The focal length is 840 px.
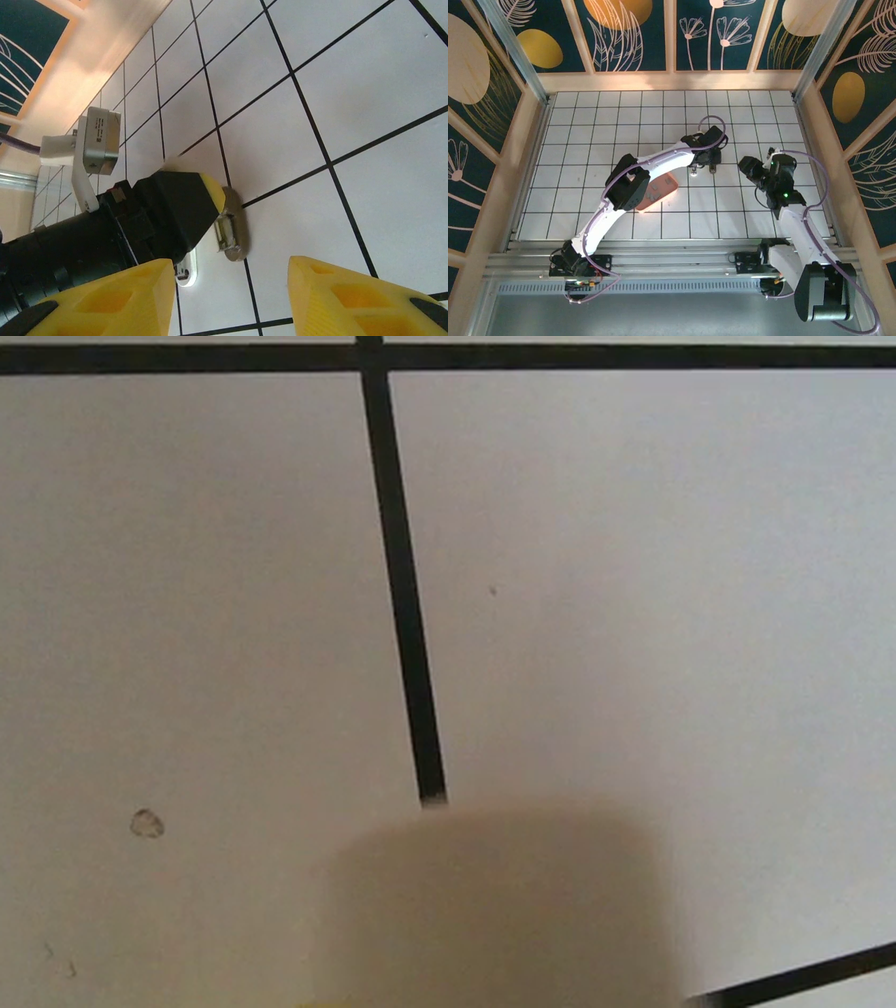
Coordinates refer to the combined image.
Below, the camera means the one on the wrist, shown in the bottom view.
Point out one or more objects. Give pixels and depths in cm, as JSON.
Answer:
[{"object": "stapler", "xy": [499, 959], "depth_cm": 6.2}]

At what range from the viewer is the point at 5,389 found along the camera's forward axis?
4.22 inches

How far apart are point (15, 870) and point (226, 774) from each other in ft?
0.089

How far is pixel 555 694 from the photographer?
0.402 ft

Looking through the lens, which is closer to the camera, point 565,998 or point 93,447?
point 565,998

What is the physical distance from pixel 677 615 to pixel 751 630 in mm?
14

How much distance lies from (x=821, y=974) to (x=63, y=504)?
0.428 feet

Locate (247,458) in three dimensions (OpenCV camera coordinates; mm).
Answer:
(-26, -28, 114)

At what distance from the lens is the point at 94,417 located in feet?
0.360

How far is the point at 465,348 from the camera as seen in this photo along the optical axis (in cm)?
12.4

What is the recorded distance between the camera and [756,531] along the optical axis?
0.440 feet

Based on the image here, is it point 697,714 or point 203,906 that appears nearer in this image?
point 203,906

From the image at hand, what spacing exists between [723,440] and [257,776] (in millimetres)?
88

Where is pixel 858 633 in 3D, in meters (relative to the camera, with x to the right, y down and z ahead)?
(0.068, -0.007, 0.138)

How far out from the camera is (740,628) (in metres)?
0.131

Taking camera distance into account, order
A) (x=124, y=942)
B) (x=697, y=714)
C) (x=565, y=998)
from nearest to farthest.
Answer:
1. (x=565, y=998)
2. (x=124, y=942)
3. (x=697, y=714)

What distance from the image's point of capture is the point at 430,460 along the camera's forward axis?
0.121m

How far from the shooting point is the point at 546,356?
5.00 inches
